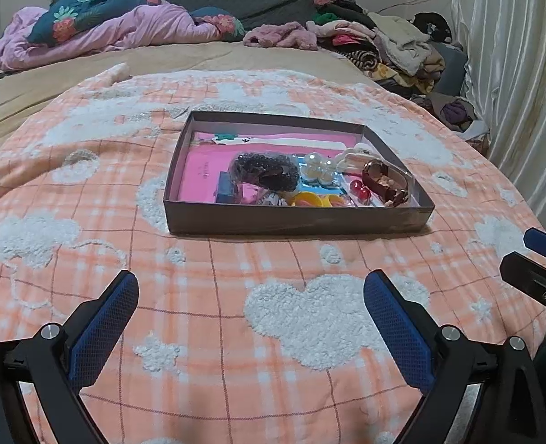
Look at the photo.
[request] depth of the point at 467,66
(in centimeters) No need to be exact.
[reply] 138cm
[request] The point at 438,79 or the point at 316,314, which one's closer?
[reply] the point at 316,314
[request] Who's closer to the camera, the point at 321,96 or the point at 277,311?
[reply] the point at 277,311
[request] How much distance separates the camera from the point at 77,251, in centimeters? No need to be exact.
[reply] 21cm
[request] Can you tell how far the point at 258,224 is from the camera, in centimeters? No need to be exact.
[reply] 27cm
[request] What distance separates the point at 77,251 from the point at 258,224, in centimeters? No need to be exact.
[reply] 18cm
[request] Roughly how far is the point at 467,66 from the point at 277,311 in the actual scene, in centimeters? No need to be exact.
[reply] 215cm
